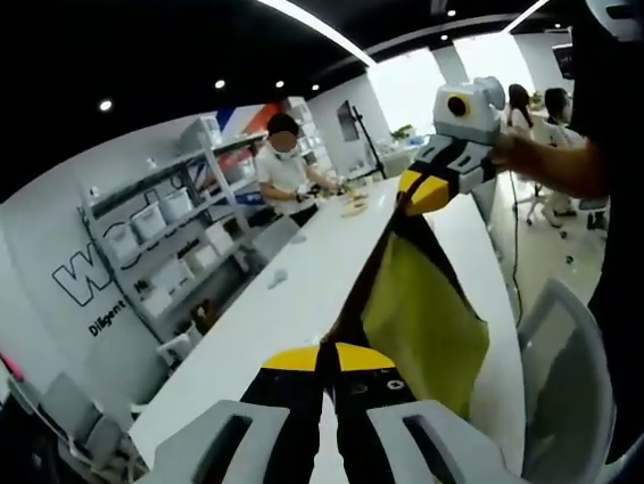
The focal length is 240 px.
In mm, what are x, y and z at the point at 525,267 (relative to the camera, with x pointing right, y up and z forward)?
(1521, -205, 1331)

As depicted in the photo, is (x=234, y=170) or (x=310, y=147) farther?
(x=310, y=147)

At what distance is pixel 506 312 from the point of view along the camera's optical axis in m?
0.457

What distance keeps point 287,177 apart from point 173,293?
1.540m

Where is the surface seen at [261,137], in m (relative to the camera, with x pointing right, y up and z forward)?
(-0.903, 1.522, 3.221)

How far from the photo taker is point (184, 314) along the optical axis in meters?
2.295

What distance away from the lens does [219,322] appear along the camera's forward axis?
1063mm

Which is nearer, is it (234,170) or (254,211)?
(234,170)

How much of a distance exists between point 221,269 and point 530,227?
348.1 cm

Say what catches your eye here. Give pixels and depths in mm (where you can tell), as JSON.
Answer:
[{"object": "person", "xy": [287, 167], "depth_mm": 1785}, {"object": "long white table", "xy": [292, 293], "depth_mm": 1031}, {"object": "grey chair", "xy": [566, 374]}, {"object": "yellow garment", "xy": [423, 316]}]

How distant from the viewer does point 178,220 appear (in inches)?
76.15

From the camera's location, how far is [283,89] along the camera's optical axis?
14.610ft

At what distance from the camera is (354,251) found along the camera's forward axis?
1.133m

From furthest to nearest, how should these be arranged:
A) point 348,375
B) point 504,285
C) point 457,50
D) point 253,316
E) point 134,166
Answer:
point 457,50 > point 134,166 > point 253,316 > point 504,285 > point 348,375

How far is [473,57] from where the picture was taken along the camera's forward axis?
331.3cm

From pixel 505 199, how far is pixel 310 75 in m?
4.540

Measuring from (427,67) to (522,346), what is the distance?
578.7 centimetres

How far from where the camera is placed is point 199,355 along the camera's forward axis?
2.843 ft
